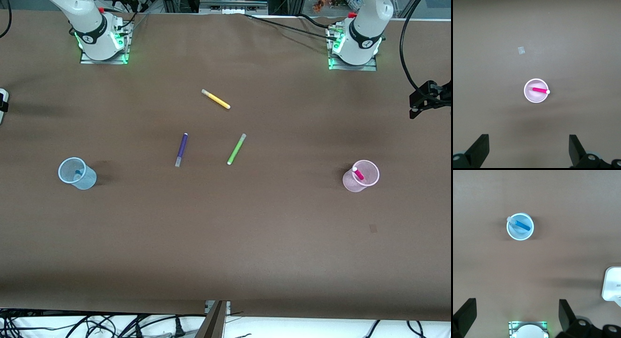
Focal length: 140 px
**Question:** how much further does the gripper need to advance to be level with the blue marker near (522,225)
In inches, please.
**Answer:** Approximately 14.1 in.

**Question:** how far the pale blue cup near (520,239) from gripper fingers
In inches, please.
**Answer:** Approximately 13.2 in.

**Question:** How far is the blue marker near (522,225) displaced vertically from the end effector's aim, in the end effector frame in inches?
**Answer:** 4.5 in up.

